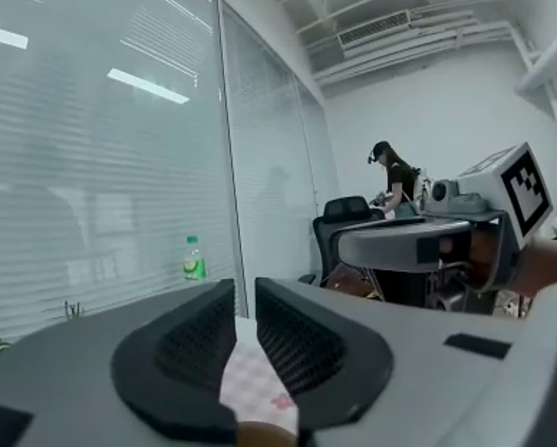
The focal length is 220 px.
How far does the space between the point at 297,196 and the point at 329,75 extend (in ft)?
7.011

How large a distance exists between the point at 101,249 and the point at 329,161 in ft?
8.552

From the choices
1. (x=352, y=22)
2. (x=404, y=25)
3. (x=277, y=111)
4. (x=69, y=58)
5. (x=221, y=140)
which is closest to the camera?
(x=69, y=58)

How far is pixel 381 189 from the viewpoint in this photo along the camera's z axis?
109.10 inches

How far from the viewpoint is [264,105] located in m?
1.221

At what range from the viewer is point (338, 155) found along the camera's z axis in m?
2.941

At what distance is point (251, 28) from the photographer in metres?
1.135

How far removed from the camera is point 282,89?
1.519 m

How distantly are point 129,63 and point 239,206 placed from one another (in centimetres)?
68.2

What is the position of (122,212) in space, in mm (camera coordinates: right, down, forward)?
(-405, -12, 482)

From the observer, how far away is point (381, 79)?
2578 millimetres

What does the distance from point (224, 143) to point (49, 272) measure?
766 millimetres

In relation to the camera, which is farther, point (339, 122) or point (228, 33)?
point (339, 122)

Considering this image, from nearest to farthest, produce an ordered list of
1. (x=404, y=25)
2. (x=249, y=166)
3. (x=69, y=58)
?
(x=69, y=58) < (x=249, y=166) < (x=404, y=25)

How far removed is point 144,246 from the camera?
0.545 m

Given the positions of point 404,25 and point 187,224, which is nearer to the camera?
point 187,224

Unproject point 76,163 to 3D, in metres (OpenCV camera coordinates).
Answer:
(-0.469, -0.117, 0.360)

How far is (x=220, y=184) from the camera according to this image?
0.835m

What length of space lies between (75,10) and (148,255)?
76.2 cm

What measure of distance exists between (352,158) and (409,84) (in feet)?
4.463

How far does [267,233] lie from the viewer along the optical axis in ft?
3.719

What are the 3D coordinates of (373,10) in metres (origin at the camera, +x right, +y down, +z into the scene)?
(1.442, -2.680, 1.948)

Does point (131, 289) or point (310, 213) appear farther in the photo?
point (310, 213)
